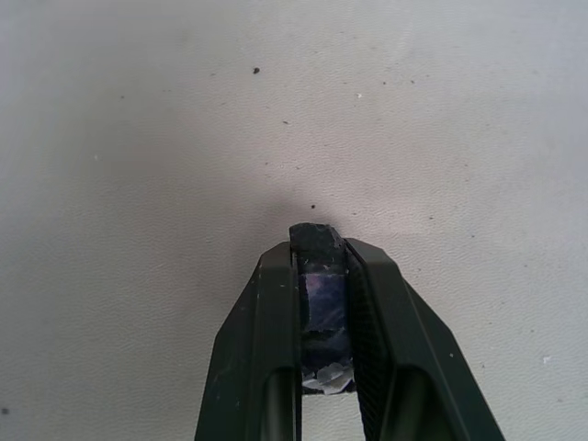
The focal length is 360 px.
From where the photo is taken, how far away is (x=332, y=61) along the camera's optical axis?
0.414 feet

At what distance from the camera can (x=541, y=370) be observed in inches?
4.02

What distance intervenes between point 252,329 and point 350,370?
0.03 metres

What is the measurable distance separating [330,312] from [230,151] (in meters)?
0.06

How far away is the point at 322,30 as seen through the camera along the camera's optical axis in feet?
0.42

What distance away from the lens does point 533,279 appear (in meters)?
0.11

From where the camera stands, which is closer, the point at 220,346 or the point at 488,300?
the point at 220,346

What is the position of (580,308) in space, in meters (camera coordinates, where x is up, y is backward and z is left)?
(-0.027, -0.107, -0.088)

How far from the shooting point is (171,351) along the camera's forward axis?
0.10 m

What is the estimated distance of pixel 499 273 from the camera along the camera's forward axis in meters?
0.11

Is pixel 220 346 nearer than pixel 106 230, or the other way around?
pixel 220 346

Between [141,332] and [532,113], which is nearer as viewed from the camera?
[141,332]

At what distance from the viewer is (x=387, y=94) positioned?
0.12 m

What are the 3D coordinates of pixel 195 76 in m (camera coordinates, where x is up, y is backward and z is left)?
(0.048, -0.121, 0.031)

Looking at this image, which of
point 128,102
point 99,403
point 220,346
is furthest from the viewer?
point 128,102

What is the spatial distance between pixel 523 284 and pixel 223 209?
0.09 m

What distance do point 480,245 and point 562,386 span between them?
1.76 inches

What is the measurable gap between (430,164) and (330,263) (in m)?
0.06

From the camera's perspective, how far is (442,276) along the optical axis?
0.354 feet

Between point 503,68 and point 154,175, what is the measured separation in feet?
0.42

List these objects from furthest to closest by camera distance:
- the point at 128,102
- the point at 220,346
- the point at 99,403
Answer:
the point at 128,102 > the point at 99,403 > the point at 220,346

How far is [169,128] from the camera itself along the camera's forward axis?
11.5 cm

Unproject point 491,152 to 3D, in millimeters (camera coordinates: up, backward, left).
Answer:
(23, -120, -68)
